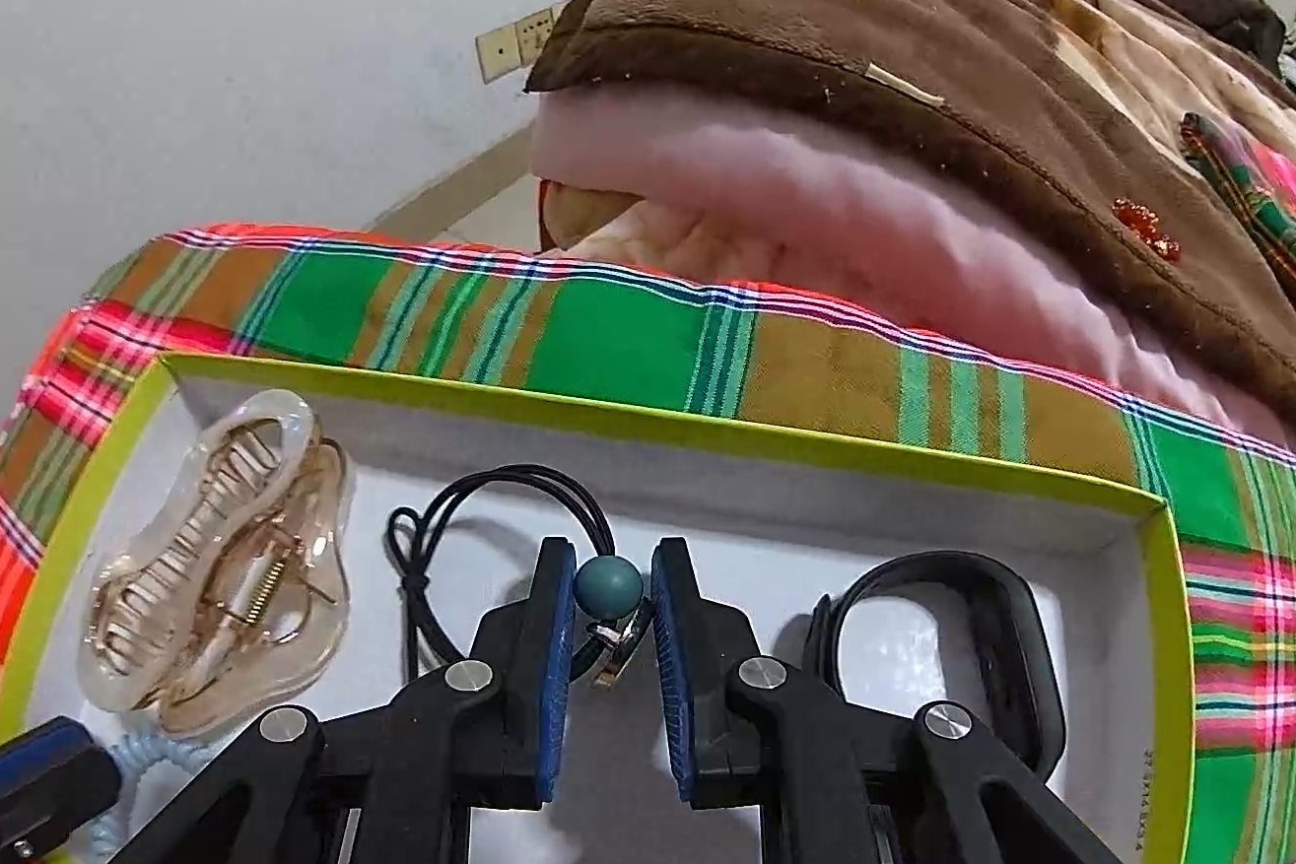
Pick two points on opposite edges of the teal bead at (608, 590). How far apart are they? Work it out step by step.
True span ≈ 1.3 cm
Edge pixels: (608, 555), (608, 621)
Apparent span = 621 − 555 = 66 px
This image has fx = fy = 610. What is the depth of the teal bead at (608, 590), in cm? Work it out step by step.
Depth = focal length × true span / apparent span = 610 × 1.3 / 66 = 12.0 cm
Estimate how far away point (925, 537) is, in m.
0.12
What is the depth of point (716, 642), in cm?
8.7
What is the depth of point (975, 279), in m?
0.23
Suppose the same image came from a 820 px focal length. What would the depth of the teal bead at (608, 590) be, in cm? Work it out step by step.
Depth = focal length × true span / apparent span = 820 × 1.3 / 66 = 16.2 cm
